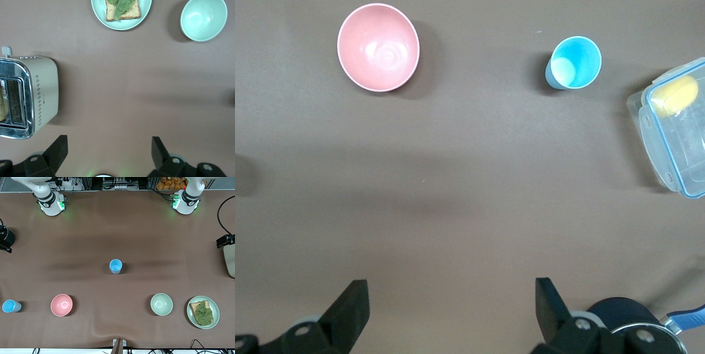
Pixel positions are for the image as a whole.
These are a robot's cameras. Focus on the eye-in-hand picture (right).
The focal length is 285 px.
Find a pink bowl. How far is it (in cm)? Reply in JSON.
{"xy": [378, 47], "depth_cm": 50.8}
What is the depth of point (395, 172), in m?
0.555
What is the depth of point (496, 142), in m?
0.540
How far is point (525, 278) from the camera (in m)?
0.585
